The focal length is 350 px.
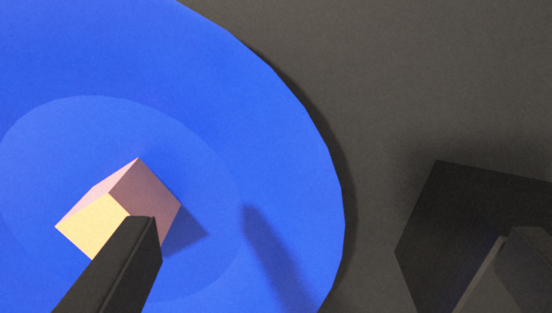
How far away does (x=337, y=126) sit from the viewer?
0.433 ft

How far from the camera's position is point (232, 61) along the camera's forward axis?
0.346 feet

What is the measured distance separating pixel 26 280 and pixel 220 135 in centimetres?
12.3

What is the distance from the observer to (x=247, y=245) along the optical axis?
152 mm

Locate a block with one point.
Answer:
[118, 203]

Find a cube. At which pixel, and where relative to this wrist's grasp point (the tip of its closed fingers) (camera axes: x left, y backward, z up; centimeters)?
(467, 237), offset (-4.5, -1.7, -0.2)

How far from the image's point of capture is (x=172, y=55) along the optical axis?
0.357 ft

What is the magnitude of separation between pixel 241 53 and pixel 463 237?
89mm

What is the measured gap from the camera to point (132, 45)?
108mm

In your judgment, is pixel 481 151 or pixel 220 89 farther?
pixel 481 151

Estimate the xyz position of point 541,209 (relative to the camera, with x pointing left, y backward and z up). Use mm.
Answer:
(-87, -114, -17)

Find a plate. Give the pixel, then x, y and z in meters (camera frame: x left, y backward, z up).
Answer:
(189, 135), at (0.033, -0.131, 0.008)

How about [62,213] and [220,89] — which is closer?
[220,89]

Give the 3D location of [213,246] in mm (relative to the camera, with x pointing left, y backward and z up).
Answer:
(28, -155, -40)

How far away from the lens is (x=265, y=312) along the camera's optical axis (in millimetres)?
159

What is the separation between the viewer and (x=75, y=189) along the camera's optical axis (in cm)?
14.4

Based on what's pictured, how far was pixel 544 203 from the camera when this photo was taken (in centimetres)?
11.9

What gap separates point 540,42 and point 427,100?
3.9 cm

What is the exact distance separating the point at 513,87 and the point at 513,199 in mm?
39

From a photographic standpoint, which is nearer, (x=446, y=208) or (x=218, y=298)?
(x=446, y=208)
